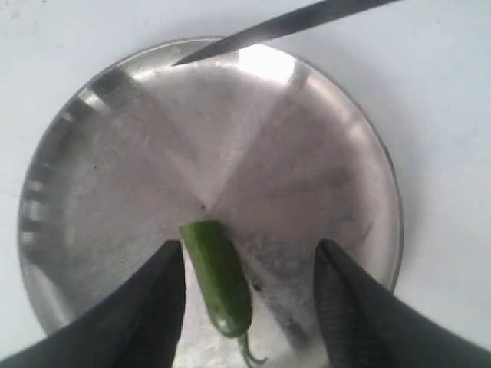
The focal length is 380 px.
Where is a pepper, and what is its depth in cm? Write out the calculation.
Pixel: (219, 277)
Endpoints: (204, 301), (249, 285)
Span in pixels = √((249 − 204)² + (301 − 285)²) = 48 px
Actual span ≈ 3.2 cm
Depth = focal length × actual span ÷ span in pixels = 380 × 3.2 ÷ 48 = 25.3 cm
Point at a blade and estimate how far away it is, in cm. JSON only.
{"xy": [284, 26], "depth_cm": 29.6}
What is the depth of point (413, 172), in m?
0.26
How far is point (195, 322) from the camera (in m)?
0.25
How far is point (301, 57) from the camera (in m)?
0.29
